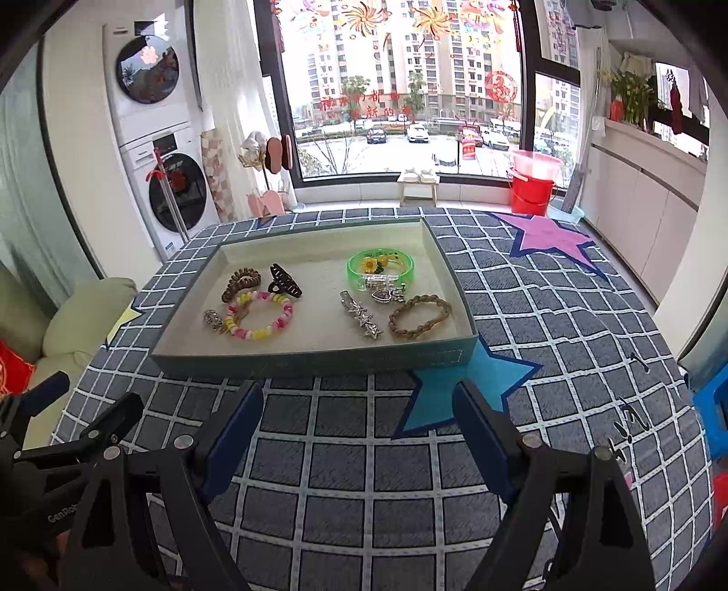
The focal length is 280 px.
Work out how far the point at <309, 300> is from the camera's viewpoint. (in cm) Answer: About 29.2 cm
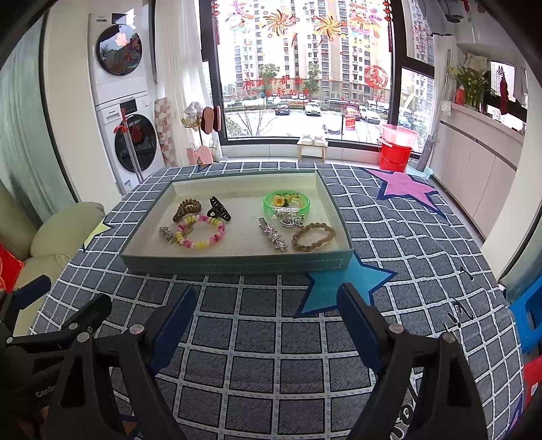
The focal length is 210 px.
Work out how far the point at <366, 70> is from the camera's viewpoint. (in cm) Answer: About 133.2 cm
